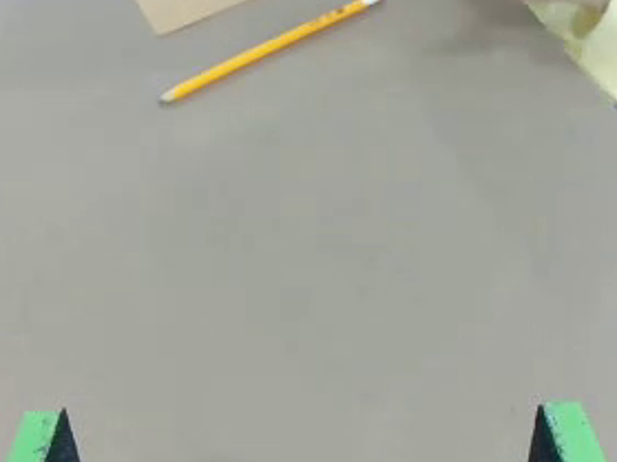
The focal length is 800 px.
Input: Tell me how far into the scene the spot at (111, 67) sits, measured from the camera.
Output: 525 mm
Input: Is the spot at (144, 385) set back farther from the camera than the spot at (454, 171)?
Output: no
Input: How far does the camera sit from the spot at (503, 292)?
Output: 495 mm
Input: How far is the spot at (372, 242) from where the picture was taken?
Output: 498 mm
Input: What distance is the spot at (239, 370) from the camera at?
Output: 458 mm
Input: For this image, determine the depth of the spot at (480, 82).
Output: 553 mm
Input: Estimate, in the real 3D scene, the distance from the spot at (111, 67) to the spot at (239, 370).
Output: 223 mm
